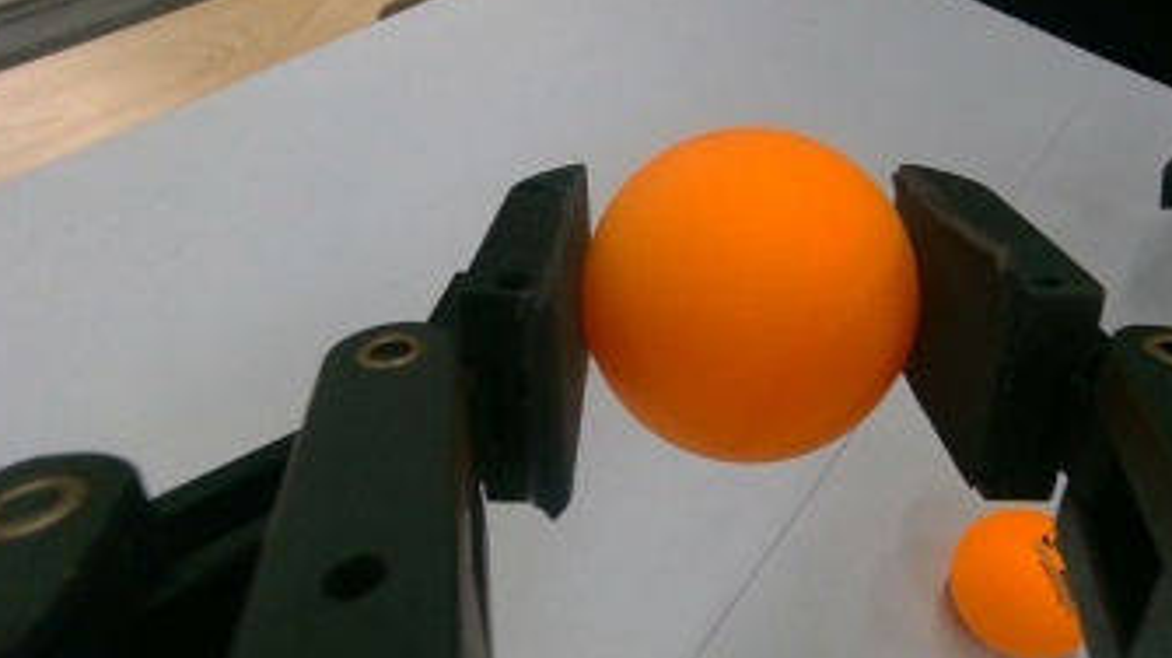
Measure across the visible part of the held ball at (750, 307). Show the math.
Real size ~ 4.6 cm
Edge pixels: (750, 127), (750, 460)
Size in pixels = 460 - 127 = 333 px
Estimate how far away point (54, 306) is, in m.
0.249
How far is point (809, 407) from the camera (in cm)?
9.8
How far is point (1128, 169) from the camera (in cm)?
39.4
